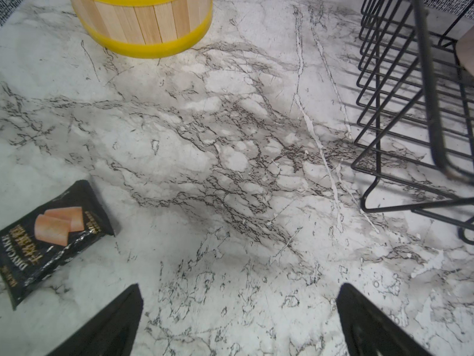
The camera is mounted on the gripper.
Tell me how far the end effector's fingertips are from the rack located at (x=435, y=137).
11.3 centimeters
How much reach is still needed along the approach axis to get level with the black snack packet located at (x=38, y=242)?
4.6 centimeters
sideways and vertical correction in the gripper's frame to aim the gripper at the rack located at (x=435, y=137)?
9.0 centimeters right; 6.4 centimeters up
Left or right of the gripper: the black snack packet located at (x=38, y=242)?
left
